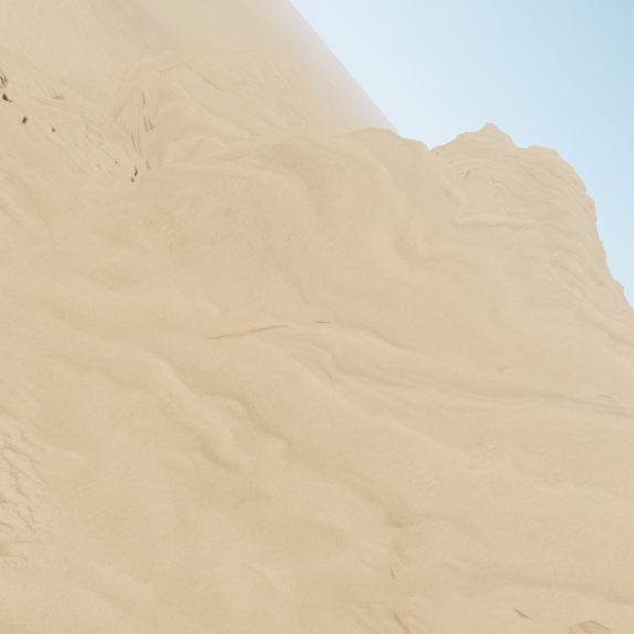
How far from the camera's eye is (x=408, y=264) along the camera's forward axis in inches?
335

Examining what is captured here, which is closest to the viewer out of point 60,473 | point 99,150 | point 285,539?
point 60,473

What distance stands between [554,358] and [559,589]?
184 inches

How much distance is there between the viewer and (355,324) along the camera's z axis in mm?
8269

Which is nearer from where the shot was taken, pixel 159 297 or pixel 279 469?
pixel 279 469

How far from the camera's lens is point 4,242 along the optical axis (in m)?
11.5

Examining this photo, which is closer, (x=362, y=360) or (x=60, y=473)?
(x=60, y=473)

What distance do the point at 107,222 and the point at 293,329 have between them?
14.5ft

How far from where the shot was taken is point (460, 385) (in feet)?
26.2

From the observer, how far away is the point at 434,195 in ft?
26.5

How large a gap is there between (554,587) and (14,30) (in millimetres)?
52386

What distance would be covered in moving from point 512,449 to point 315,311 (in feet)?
16.0

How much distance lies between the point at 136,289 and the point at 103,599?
5.31 meters

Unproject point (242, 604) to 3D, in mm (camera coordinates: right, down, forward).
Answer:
(-1301, 5020, 6000)

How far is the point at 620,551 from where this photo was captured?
6834 millimetres

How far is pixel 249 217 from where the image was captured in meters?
7.21

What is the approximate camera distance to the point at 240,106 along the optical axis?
1368 centimetres

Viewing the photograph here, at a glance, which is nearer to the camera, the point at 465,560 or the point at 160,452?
the point at 160,452

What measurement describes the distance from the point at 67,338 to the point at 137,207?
9.38 ft

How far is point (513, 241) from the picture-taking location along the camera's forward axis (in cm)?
835

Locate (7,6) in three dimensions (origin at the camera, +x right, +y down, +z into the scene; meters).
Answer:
(-28.67, -28.68, 33.24)

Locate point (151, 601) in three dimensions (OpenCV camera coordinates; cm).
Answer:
(-266, 457, 550)

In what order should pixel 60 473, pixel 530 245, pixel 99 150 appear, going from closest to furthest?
pixel 60 473
pixel 530 245
pixel 99 150
